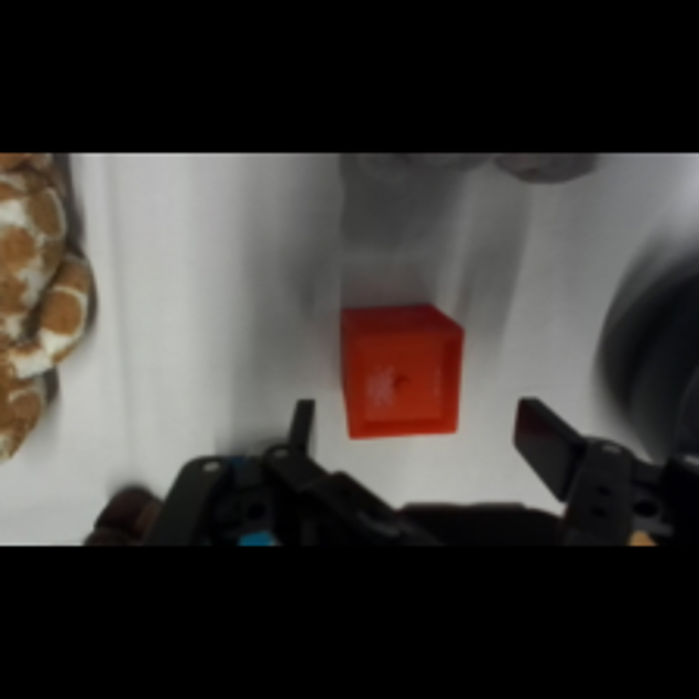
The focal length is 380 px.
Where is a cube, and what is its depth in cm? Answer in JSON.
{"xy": [400, 369], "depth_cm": 17.9}
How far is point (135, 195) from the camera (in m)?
0.19
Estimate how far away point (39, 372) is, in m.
0.20
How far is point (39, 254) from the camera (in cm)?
16.6
